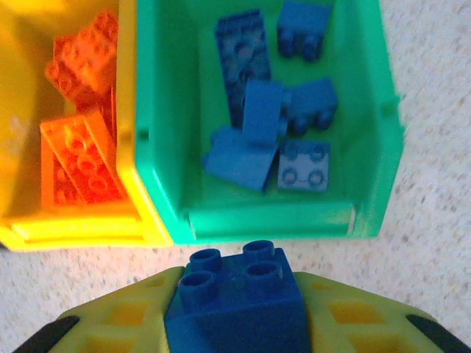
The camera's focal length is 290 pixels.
Question: Determine the physical width of the blue brick @ [303, 170]. (Unit: m)
Answer: 0.030 m

Question: From the camera's point of view, which is nearer: the blue brick @ [303, 170] or the blue lego @ [236, 303]?
Answer: the blue lego

Question: What's the 3D distance the blue brick @ [303, 170] to the green rectangular plastic bin @ [180, 102]? (Unit: m)
Answer: 0.087 m

